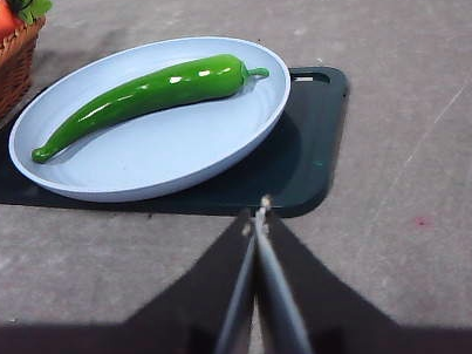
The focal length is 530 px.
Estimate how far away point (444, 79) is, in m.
0.388
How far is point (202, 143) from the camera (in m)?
0.362
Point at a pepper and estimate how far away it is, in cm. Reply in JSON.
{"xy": [148, 101], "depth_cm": 39.5}
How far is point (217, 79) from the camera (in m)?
0.392
